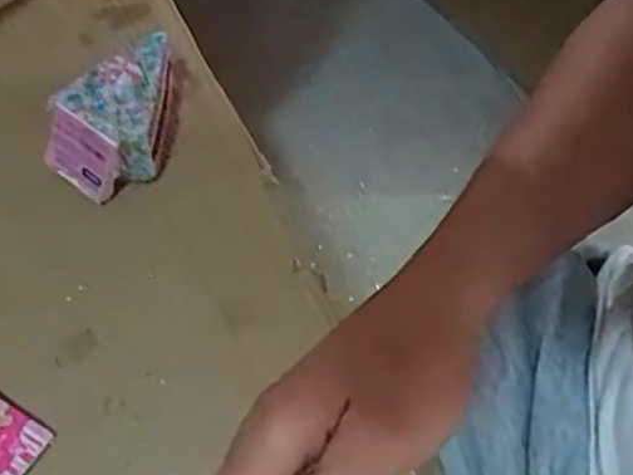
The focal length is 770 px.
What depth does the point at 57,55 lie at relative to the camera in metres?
0.539

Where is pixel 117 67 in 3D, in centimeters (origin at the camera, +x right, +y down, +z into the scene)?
(-11.7, -10.0, 44.6)

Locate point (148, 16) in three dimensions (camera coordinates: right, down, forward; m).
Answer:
(-0.120, -0.158, 0.543)

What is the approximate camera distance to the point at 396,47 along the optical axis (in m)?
1.253

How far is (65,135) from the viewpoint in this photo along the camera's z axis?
0.447 metres

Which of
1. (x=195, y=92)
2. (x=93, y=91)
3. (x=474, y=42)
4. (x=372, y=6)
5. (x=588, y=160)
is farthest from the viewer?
(x=474, y=42)

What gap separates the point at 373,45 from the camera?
48.22 inches

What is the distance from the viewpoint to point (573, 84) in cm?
36.7

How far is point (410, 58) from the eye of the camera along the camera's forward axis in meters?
1.301

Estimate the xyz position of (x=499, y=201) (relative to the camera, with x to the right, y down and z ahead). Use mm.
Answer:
(85, -17, 356)

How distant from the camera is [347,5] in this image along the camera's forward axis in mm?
1120

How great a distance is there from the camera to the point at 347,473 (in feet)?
0.920

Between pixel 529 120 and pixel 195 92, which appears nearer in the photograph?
pixel 529 120

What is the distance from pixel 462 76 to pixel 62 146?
1.089 m

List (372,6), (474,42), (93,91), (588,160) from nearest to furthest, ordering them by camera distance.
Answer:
(588,160)
(93,91)
(372,6)
(474,42)

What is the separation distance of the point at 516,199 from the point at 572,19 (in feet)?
4.138

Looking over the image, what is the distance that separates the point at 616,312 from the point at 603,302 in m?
0.016

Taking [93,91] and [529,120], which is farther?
[93,91]

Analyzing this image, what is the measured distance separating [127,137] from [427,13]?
94.2 centimetres

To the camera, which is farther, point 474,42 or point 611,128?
point 474,42

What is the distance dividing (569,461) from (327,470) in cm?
15.7

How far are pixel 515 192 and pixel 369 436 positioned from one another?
0.140 metres

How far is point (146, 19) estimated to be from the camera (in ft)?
1.792
